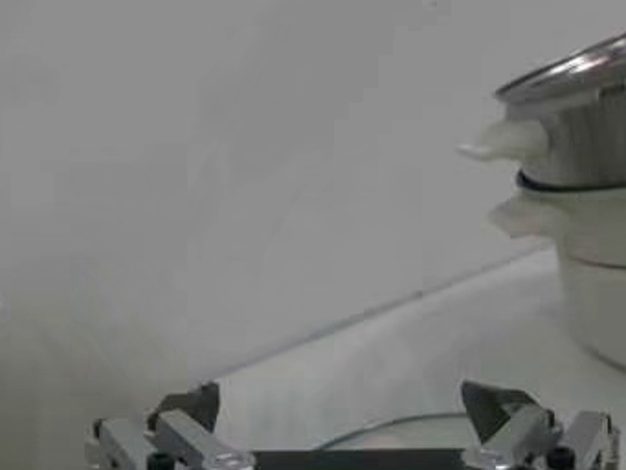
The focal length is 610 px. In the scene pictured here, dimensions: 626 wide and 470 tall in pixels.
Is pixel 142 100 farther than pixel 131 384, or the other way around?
pixel 131 384

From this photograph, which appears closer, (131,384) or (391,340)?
(391,340)

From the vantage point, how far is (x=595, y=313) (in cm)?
43.4

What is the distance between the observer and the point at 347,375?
0.610 m

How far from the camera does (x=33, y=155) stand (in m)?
0.712

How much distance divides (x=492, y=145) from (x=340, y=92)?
1.044ft

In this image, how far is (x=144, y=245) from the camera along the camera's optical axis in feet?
2.417

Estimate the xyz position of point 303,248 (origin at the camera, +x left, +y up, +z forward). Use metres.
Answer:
(0.012, -0.017, 0.745)

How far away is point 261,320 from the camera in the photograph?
29.89 inches

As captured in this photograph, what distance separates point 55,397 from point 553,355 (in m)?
0.607

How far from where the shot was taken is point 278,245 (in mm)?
743

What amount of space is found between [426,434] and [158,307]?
0.411 m

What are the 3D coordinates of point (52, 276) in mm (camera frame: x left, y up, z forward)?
(322, -51, 740)

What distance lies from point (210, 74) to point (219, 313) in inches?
11.35

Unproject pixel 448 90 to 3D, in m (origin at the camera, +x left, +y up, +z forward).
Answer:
(-0.161, 0.170, 0.719)

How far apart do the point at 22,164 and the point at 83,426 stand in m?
0.343

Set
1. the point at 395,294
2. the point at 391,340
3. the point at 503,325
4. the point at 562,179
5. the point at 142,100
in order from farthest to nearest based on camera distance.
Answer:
the point at 395,294
the point at 142,100
the point at 391,340
the point at 503,325
the point at 562,179

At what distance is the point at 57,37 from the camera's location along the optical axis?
2.263ft

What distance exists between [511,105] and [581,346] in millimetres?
210

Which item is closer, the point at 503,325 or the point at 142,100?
the point at 503,325

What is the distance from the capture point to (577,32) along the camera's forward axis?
0.714m

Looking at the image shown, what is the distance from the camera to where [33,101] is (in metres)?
0.701

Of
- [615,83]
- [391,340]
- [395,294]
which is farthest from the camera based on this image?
[395,294]
